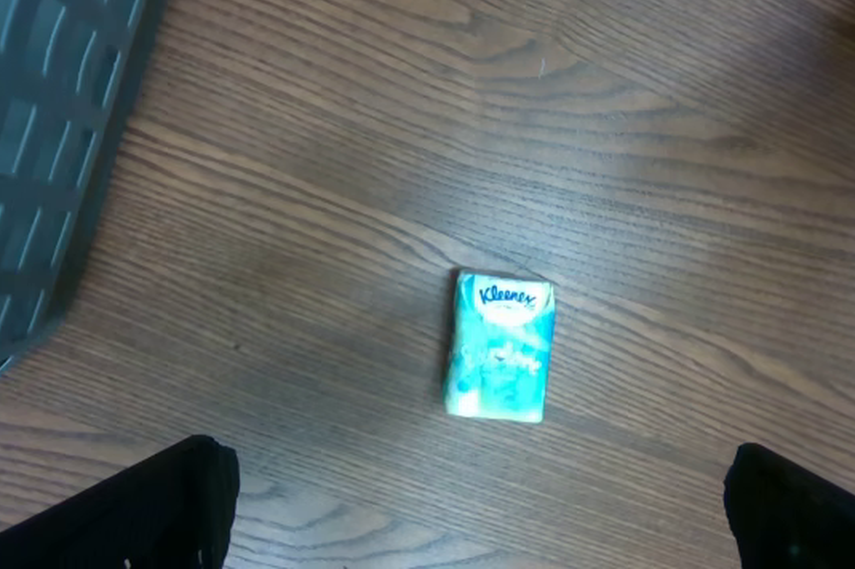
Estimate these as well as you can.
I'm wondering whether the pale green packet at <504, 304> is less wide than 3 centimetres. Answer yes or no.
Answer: No
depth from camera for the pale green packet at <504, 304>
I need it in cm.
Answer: 26.8
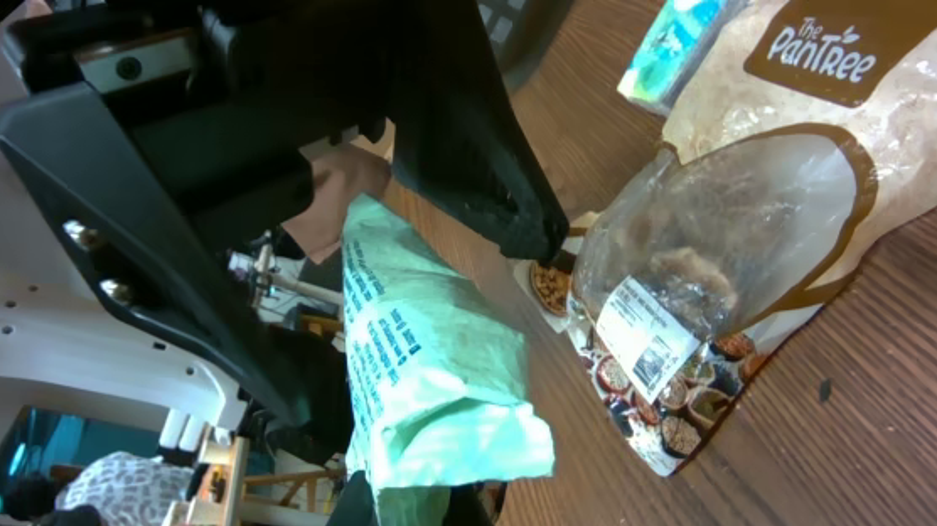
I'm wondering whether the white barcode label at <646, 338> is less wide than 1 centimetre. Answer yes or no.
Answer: No
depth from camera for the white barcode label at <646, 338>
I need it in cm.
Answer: 25.1
